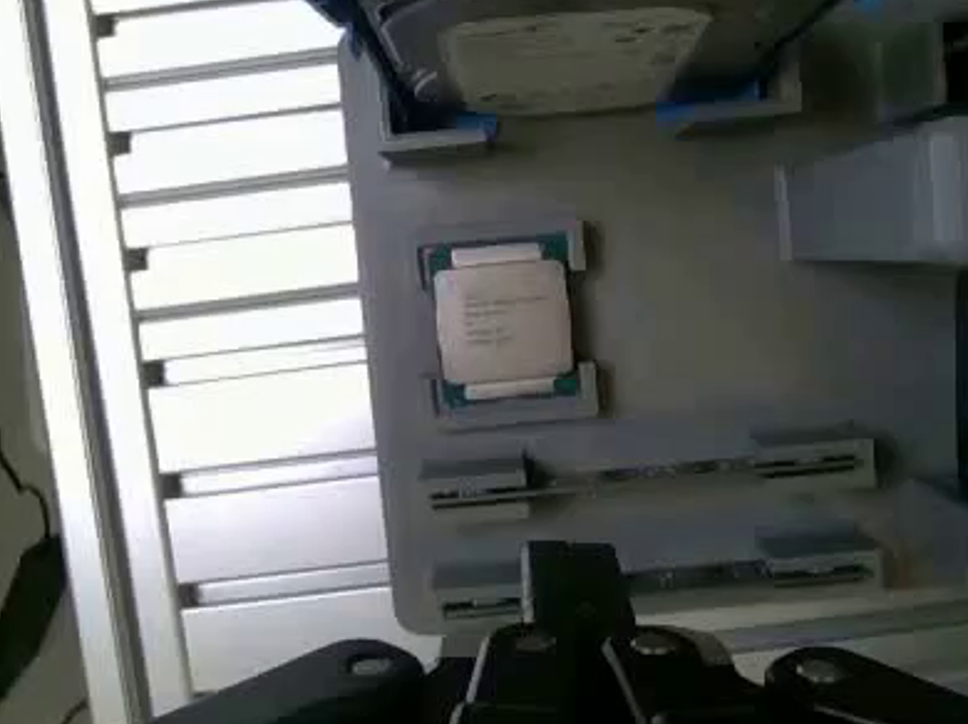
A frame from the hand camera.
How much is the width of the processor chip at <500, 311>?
43mm
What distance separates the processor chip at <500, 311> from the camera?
312mm
